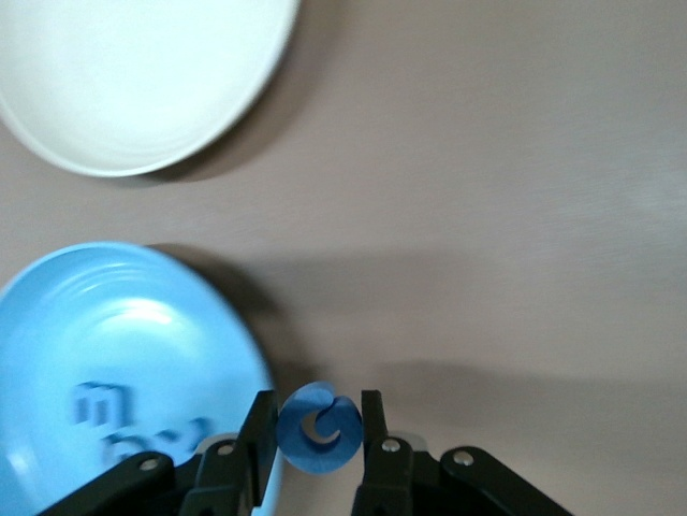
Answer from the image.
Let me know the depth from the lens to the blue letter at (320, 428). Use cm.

Approximately 15cm.

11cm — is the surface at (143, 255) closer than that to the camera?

no

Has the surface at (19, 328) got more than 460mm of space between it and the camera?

no

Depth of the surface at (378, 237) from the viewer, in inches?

Close to 8in.

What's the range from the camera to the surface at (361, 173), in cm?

Close to 21cm.

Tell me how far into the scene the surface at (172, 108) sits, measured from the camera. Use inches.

Close to 9in.

